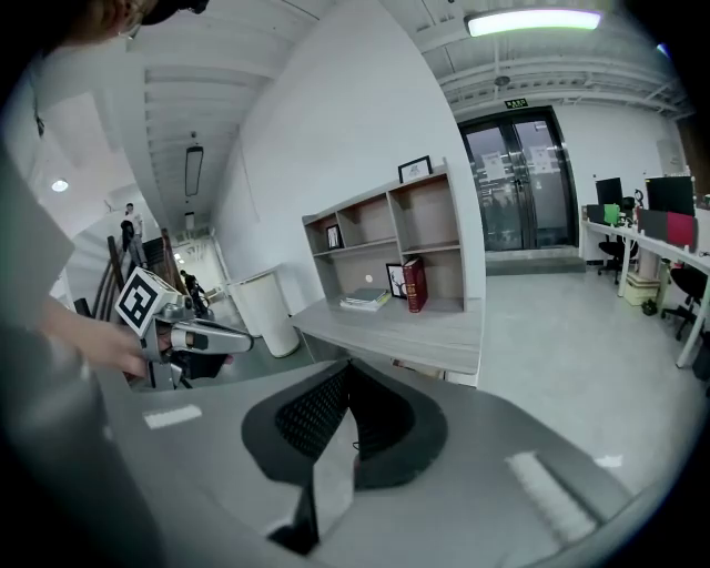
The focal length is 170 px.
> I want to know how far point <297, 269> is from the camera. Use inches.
61.3 inches
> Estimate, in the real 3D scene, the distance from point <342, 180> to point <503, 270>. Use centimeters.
309.1 centimeters
